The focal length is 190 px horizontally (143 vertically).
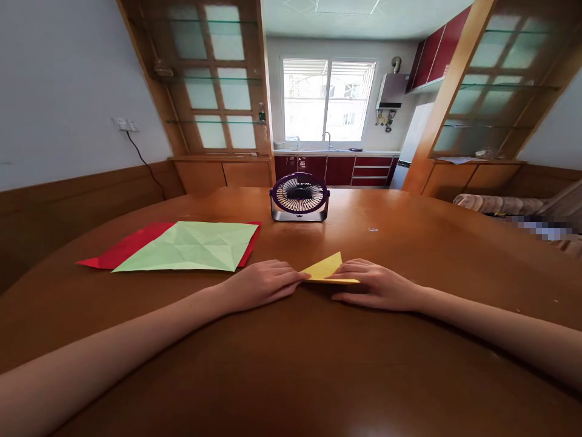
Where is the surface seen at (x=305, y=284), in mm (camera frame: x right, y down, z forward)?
(25, 150, 327)

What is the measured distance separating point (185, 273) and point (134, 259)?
11.6 cm

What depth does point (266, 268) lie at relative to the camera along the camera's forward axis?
27.1cm

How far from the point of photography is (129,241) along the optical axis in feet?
1.55

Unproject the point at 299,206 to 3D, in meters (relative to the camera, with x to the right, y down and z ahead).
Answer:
(0.025, -0.043, 0.538)

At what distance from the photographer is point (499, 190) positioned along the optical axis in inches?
73.82

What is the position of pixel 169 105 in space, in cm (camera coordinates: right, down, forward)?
(-100.2, -124.3, 169.0)

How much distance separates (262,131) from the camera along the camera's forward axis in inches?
66.81

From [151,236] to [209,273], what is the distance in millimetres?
231

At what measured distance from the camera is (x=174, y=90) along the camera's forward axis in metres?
1.63

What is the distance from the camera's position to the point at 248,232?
1.566 feet

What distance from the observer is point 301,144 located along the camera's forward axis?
3.38 metres

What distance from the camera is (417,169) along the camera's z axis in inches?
71.57

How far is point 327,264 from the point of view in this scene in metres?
0.37
